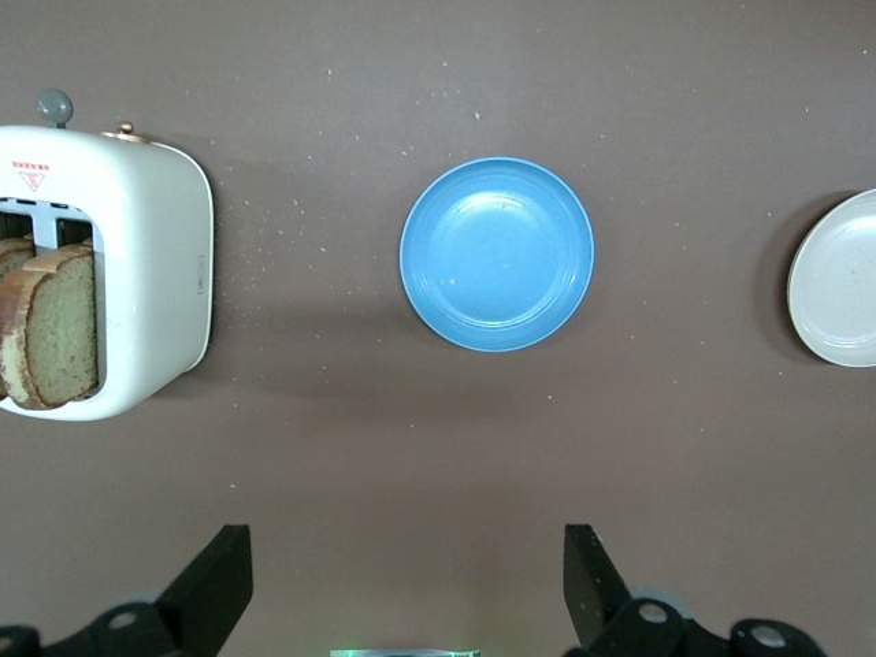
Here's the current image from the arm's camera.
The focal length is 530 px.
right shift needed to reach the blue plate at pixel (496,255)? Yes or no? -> Yes.
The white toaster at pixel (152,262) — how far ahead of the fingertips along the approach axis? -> About 25.8 cm.
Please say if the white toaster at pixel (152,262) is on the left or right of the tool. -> I'd say left.
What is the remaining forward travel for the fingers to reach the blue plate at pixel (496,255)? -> 40.5 cm forward.
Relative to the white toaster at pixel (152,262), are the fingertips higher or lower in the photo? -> The fingertips are lower in the photo.
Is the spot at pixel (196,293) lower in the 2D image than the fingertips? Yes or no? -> No.
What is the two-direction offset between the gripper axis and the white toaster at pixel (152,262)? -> It's 21.8 cm left and 9.7 cm up in the gripper's frame.
